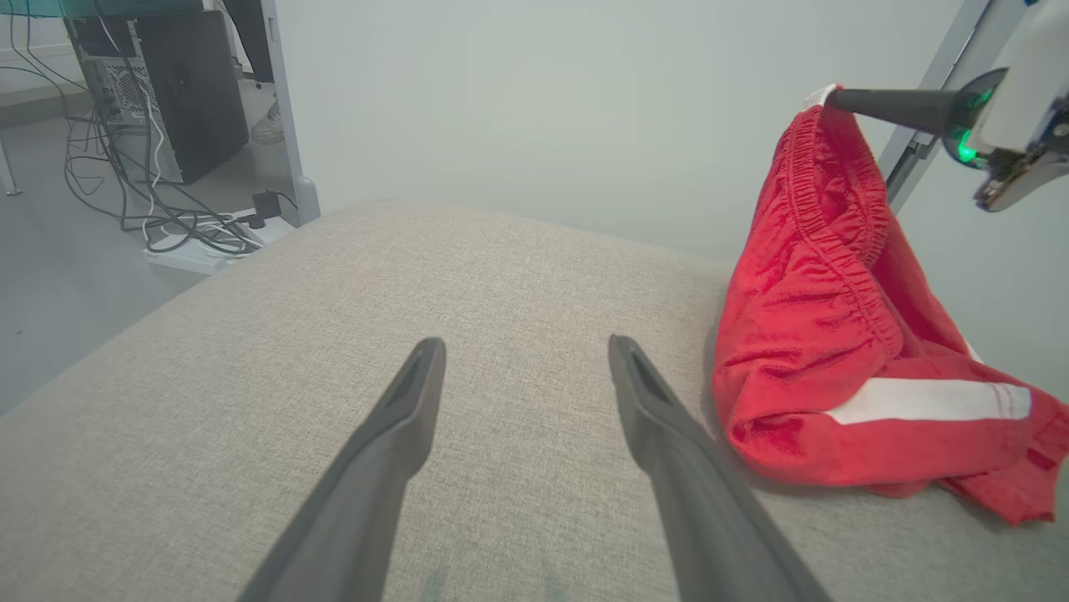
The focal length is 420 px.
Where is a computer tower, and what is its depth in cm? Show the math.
Position in the image: (198, 105)
Endpoints: (96, 108), (234, 76)
Span in pixels = √((234 - 96)² + (108 - 76)²) = 142 px
Actual span ≈ 43.2 cm
Distance from the camera = focal length × actual span / span in pixels = 420 × 43.2 / 142 = 127.8 cm
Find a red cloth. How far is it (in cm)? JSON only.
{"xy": [858, 400], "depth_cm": 22.8}
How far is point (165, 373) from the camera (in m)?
0.239
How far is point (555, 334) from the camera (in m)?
0.292
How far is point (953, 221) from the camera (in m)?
0.619
